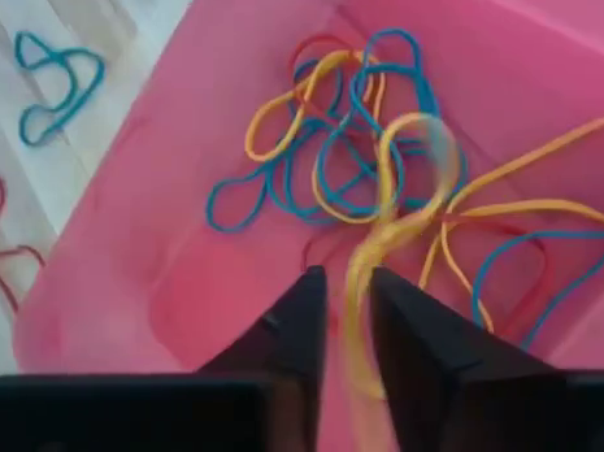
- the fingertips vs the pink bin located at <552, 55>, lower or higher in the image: lower
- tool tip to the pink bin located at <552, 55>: 13.1 cm
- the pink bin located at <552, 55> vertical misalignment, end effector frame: 5.7 cm up
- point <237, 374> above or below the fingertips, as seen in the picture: below
